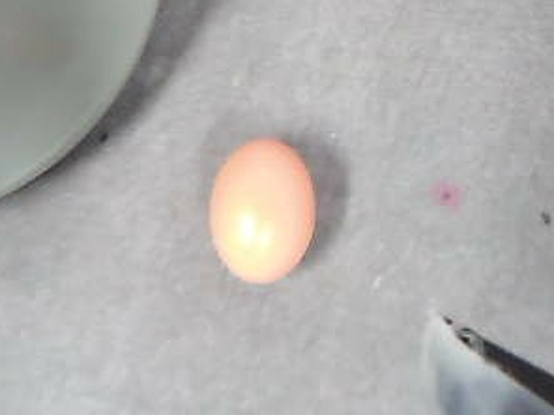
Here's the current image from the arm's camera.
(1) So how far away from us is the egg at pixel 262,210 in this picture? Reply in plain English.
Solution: In this image, the depth of the egg at pixel 262,210 is roughly 13.0 in.
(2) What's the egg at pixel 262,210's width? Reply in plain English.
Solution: Side to side, the width of the egg at pixel 262,210 is about 1.7 in.
